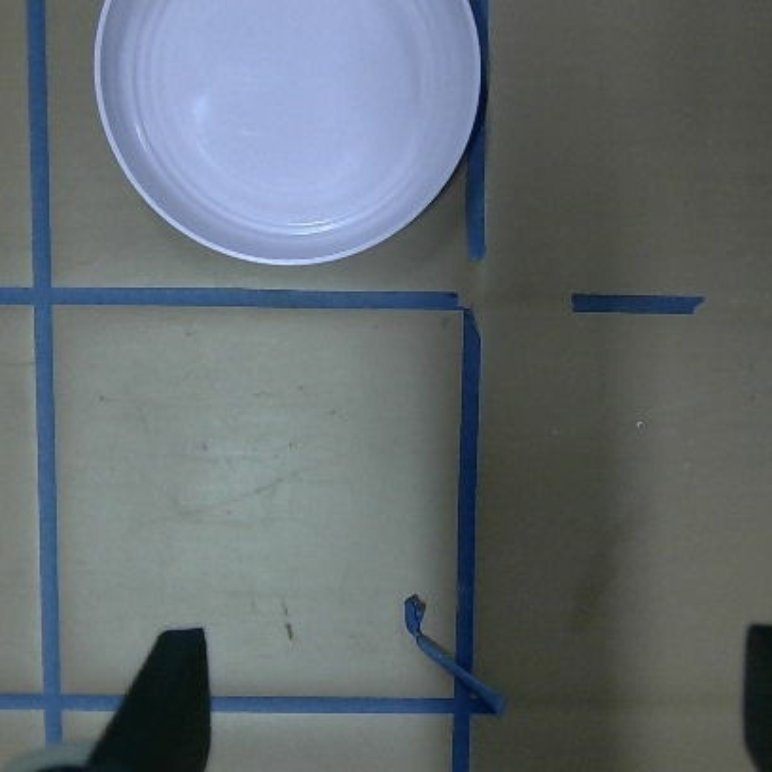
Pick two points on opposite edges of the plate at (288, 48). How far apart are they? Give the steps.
Real size ≈ 20.0 cm
Edges: (95, 68), (479, 68)
Size in the image = 479 - 95 = 384 px
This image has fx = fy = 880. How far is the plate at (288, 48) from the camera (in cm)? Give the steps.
Depth = focal length · real size / size in the image = 880 · 20.0 / 384 = 45.8 cm
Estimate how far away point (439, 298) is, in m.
0.493
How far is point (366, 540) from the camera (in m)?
0.506
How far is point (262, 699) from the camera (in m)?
0.514
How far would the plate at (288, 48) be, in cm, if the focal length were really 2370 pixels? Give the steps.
Depth = focal length · real size / size in the image = 2370 · 20.0 / 384 = 123.4 cm
